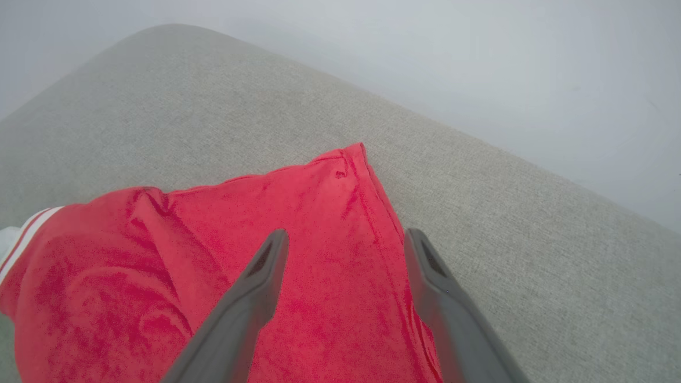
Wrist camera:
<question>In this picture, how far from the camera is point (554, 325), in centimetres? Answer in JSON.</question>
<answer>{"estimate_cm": 20}</answer>
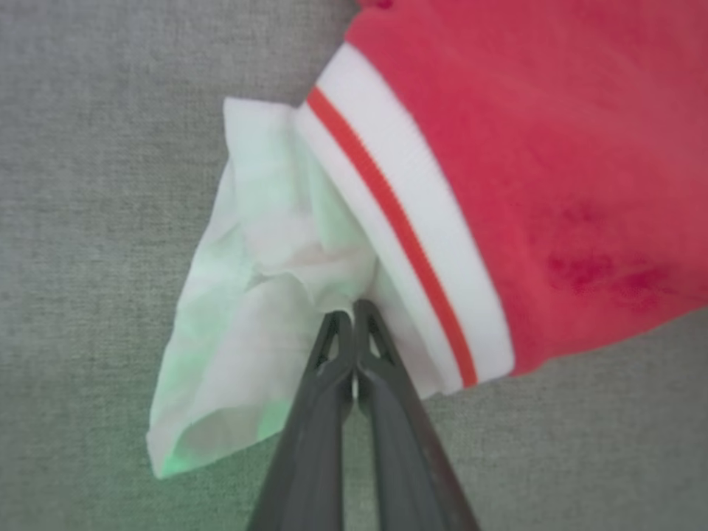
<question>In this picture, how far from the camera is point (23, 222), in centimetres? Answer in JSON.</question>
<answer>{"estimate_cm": 10}</answer>
